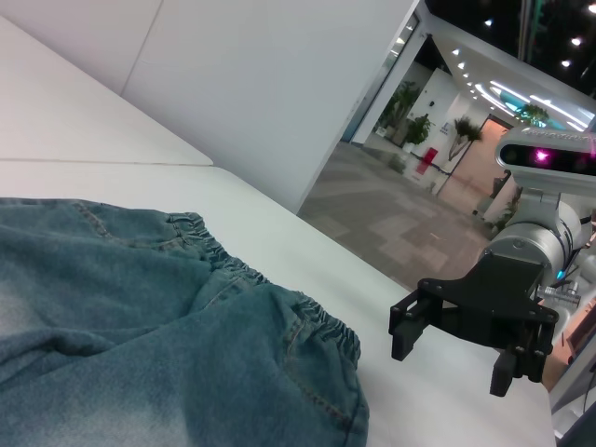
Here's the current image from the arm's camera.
<question>From where the camera sits, does the tiled lobby floor at (399,224) lie nearer than the point at (245,60)?</question>
<answer>no</answer>
<question>Say the depth of the point at (590,58).</question>
<answer>I'd say 513 cm.</answer>
<question>Which is the closer of the two, the point at (250,424) or the point at (121,288)?</question>
<answer>The closer one is the point at (250,424).</answer>
<question>What distance separates the point at (83,24) from the camera?</question>
<answer>105 cm from the camera.</answer>
